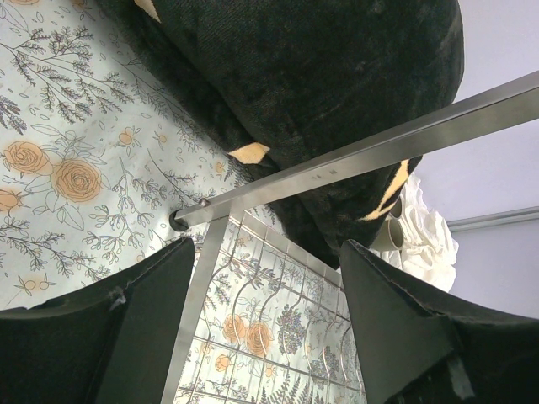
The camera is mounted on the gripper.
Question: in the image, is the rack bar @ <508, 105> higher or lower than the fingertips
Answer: The rack bar @ <508, 105> is higher in the image.

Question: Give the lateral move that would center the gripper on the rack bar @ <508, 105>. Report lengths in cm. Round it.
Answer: Around 11 centimeters right.

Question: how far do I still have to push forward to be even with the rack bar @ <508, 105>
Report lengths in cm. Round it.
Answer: Around 4 centimeters forward.

